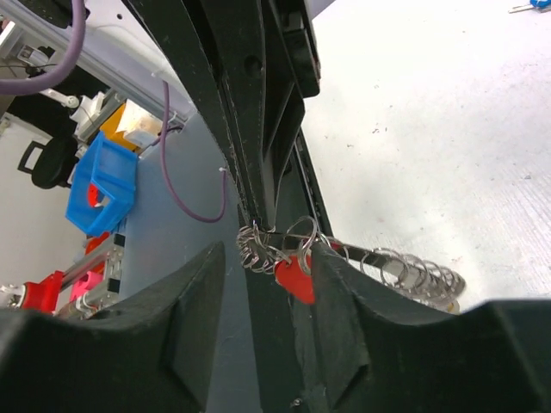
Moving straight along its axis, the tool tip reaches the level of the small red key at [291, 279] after 0.5 cm.
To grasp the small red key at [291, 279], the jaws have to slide right.
